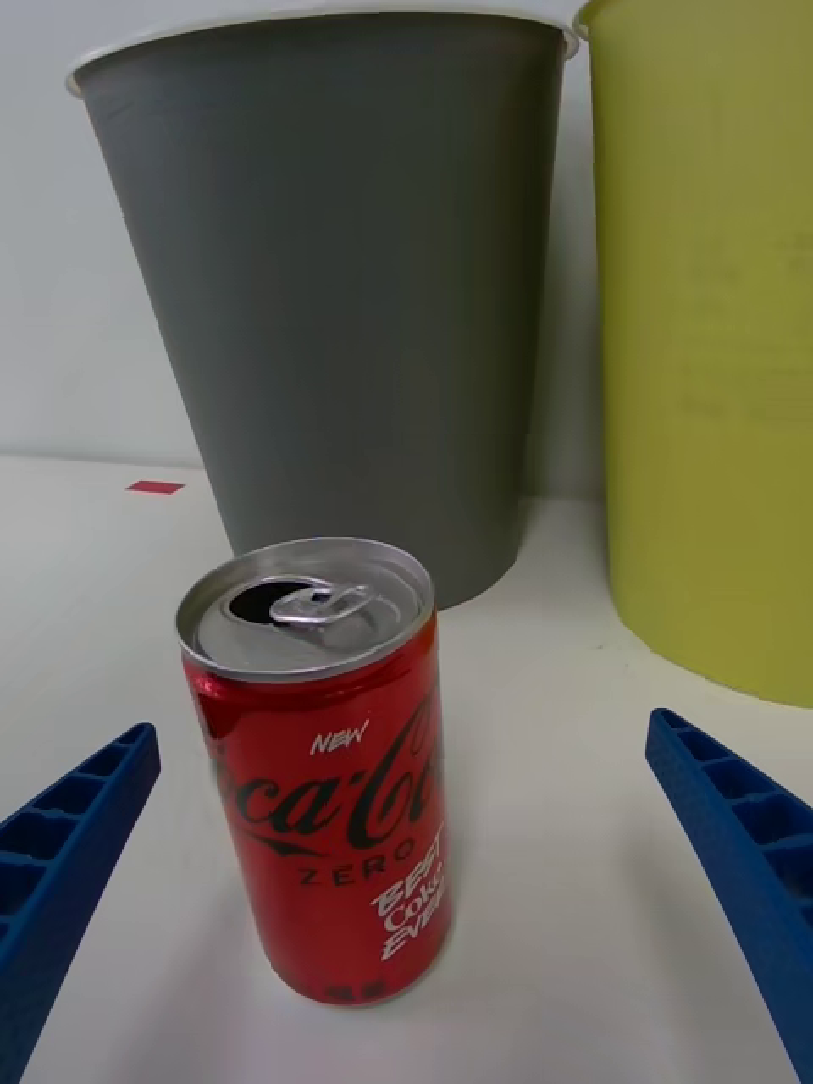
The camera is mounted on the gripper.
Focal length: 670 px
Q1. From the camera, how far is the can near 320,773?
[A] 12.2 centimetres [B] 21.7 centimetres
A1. A

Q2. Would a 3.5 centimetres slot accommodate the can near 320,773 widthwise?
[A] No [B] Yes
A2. A

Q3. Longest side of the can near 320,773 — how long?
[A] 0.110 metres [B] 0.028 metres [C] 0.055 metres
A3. A

